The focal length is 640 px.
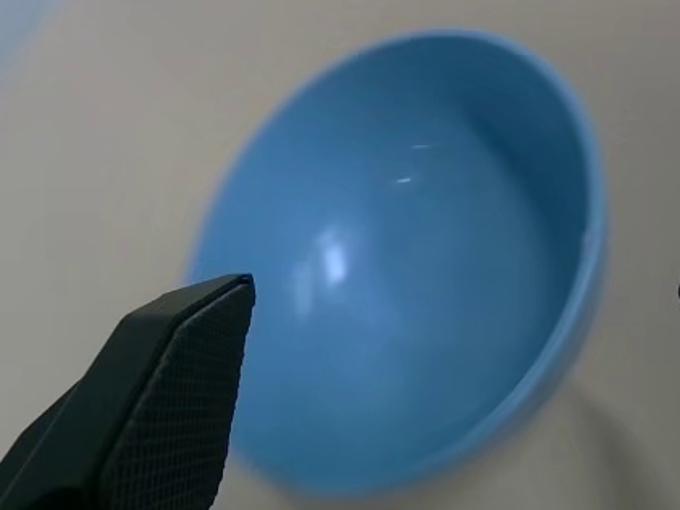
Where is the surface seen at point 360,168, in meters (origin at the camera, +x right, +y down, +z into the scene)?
(0.008, -0.031, 0.227)

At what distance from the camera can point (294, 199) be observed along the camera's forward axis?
0.749ft

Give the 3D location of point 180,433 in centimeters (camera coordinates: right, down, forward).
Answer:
(-1.8, 2.0, 7.5)

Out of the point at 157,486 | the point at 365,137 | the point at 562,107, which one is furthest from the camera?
the point at 365,137

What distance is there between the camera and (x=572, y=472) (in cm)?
16.0

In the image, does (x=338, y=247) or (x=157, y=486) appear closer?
(x=157, y=486)

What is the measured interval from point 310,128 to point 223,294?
5.47 inches

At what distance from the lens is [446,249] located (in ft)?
0.68

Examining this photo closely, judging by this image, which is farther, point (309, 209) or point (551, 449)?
point (309, 209)

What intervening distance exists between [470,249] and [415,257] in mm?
20

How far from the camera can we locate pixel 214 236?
0.725 feet

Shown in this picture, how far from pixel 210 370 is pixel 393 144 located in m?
0.15

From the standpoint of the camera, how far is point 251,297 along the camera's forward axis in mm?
106

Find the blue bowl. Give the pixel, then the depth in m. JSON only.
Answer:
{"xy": [411, 299], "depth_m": 0.209}

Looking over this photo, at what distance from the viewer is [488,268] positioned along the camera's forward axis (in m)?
0.20

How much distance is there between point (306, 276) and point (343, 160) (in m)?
0.04

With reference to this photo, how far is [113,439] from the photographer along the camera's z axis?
0.208 ft

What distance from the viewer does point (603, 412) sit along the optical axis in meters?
0.16
